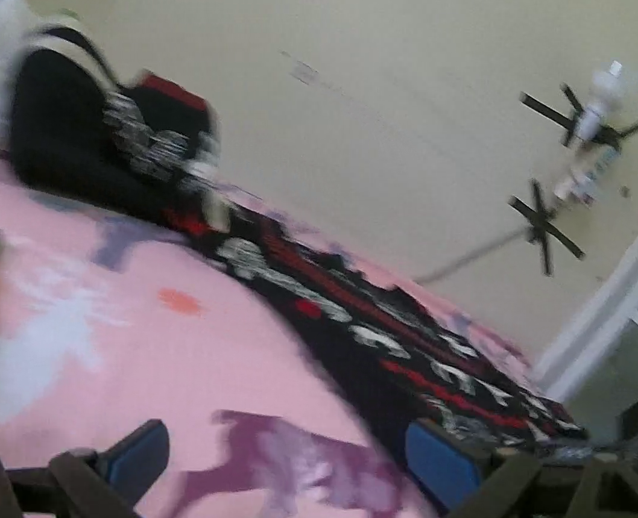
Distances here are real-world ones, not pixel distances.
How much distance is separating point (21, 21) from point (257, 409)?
0.450 m

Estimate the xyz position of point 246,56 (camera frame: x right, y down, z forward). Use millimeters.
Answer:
(-99, -295, 593)

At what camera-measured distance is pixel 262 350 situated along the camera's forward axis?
0.310 m

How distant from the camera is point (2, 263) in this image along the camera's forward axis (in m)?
0.215

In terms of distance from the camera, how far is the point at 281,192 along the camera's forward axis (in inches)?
26.91

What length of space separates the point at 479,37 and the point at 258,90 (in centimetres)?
36.2

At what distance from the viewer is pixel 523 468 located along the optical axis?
7.8cm

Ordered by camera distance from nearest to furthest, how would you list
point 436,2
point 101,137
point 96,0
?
point 101,137 < point 96,0 < point 436,2

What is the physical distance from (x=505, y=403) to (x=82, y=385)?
0.469m

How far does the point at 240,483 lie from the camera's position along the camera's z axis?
19.6cm

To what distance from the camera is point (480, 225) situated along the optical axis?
75.8 centimetres

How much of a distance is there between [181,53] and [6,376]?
1.783 ft

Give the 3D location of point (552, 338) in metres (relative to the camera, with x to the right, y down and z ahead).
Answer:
(0.522, 0.162, 0.891)

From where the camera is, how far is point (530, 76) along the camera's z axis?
66.4 cm

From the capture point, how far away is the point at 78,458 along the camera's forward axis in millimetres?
79

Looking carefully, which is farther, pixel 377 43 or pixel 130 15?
pixel 377 43

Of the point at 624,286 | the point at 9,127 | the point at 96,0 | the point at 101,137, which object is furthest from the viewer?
the point at 624,286

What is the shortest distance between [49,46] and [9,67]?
50 mm

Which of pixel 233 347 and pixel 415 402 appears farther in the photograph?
pixel 415 402

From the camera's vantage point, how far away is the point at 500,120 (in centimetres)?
68.8

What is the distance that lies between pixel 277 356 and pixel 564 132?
696 millimetres

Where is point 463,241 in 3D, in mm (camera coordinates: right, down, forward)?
(254, -36, 763)
